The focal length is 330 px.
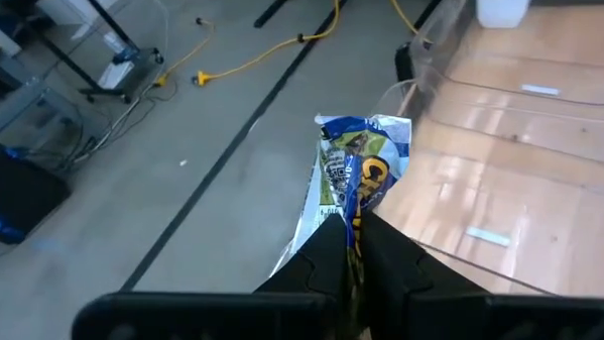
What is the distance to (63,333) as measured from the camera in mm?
1551

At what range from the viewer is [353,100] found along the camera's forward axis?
1864mm

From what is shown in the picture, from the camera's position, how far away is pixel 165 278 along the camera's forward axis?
5.070 feet

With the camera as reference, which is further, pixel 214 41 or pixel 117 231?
pixel 214 41

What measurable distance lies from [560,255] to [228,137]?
1887 mm

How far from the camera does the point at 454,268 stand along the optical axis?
1.075ft

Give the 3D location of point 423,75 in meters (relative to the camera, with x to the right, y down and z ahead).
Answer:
(0.151, -0.118, 0.403)

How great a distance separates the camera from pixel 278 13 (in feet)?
9.423

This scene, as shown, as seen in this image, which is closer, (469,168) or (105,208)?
(469,168)

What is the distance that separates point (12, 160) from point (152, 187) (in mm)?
980

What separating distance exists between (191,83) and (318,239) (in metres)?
2.790

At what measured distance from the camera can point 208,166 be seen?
1928 millimetres

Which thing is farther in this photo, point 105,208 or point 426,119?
point 105,208

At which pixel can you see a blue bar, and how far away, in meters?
(357,167), 0.103 meters

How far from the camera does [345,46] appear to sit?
87.06 inches

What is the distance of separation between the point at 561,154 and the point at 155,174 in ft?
6.850

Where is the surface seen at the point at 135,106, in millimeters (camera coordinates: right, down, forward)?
(-1374, -525, 2706)

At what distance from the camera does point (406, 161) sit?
0.106 metres
